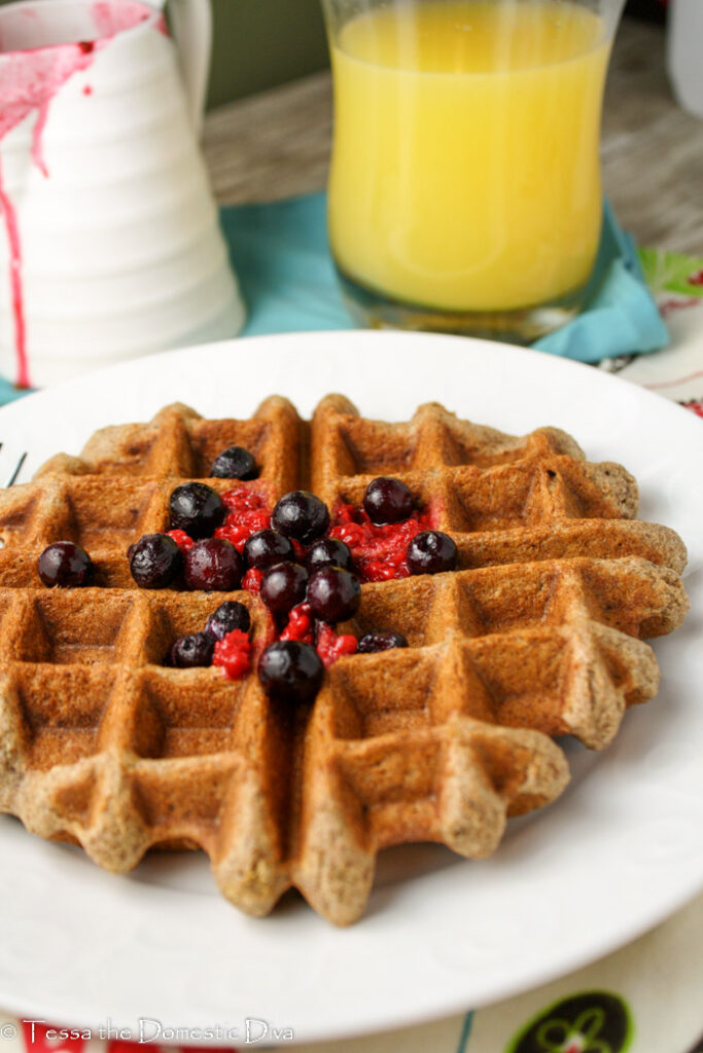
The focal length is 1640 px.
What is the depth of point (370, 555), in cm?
35.9
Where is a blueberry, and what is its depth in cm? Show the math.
Location: (291, 670)
Edge pixels: (262, 654), (318, 689)
Size in the image = √((318 - 262)² + (689 - 654)²) = 66 px
Actual size ≈ 1.3 cm
Distance from the camera = focal length × actual size / size in the image = 1640 × 1.3 / 66 = 32.3 cm
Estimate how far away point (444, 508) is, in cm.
36.8
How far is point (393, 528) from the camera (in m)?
0.371
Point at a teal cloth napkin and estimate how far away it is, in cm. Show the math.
Location: (317, 301)
Edge pixels: (232, 257), (659, 314)
Size in the image = √((659 - 232)² + (314 - 257)²) = 431 px
Actual size ≈ 14.0 cm
Distance from the camera = focal length × actual size / size in the image = 1640 × 14.0 / 431 = 53.3 cm
